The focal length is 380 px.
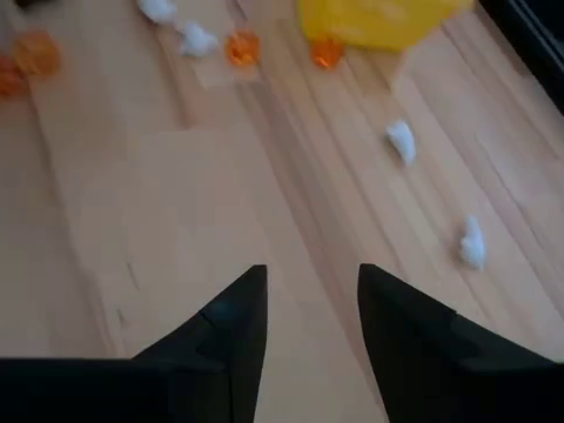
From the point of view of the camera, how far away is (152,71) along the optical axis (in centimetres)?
23.3

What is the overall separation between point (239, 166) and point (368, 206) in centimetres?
8.3

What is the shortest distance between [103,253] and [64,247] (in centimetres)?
1.8

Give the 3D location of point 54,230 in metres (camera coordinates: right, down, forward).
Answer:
(-0.110, 0.009, 0.181)

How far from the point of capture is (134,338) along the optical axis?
6.80 inches

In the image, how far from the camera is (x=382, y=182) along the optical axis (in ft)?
0.815

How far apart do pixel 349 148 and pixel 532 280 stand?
0.486 feet

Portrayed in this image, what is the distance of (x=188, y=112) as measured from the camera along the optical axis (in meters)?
0.229

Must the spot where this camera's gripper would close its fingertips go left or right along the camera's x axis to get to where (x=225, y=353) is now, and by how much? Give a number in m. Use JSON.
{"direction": "left", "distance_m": 0.018}

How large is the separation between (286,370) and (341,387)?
30 millimetres

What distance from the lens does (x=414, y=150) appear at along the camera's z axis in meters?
0.255

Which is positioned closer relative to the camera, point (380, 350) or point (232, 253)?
point (380, 350)

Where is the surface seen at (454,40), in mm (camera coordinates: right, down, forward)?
(149, -148, 331)

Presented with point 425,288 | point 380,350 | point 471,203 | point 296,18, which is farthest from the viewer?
point 296,18

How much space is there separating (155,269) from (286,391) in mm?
87

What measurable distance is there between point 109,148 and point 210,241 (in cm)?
7.5

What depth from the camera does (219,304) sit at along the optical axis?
7.7cm

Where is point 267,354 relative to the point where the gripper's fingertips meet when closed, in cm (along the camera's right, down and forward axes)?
(-1.6, 5.1, 7.7)

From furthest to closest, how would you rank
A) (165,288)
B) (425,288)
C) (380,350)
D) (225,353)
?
(425,288) → (165,288) → (380,350) → (225,353)

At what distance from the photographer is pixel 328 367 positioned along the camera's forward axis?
19.2 cm

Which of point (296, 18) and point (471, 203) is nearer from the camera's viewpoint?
point (471, 203)

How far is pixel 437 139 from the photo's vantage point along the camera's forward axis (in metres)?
0.278

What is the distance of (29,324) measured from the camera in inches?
6.43

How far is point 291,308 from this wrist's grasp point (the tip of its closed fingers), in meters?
0.095

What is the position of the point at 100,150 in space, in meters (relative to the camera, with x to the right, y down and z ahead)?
(-0.098, -0.033, 0.204)

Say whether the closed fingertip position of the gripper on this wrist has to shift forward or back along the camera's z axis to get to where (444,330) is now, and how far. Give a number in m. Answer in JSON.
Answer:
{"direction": "back", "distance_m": 0.042}
